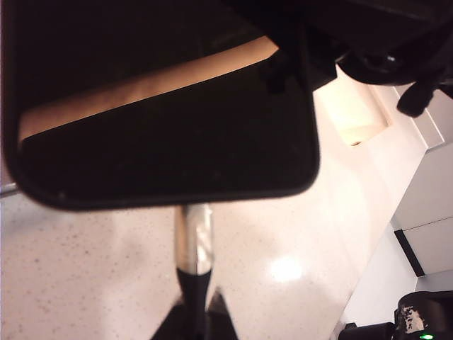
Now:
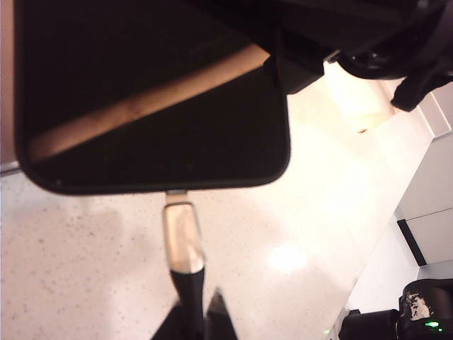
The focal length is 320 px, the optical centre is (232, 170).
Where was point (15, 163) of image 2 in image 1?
[13, 185]
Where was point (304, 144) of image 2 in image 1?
hidden
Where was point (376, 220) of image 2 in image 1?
[371, 232]
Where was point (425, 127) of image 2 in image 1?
[418, 138]
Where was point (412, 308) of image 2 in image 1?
[406, 321]
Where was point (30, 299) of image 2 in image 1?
[26, 319]
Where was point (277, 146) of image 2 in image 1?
moved
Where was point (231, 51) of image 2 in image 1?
moved
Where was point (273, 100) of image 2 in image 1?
moved
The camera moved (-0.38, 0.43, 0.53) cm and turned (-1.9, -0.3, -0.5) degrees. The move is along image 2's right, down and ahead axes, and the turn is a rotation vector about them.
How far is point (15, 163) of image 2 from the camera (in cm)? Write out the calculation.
In image 1: (13, 185)
Lens distortion: small
With the camera's turn undone = (13, 185) rotated by (1.9, 0.3, 0.5) degrees = (16, 172)
Disparity in y = 172 - 163 = 9 px, too small to triangulate
Estimated depth ≈ 13.7 cm
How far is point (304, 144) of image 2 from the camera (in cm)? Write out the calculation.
In image 1: hidden, so can't triangulate
Estimated depth ≈ 37.9 cm
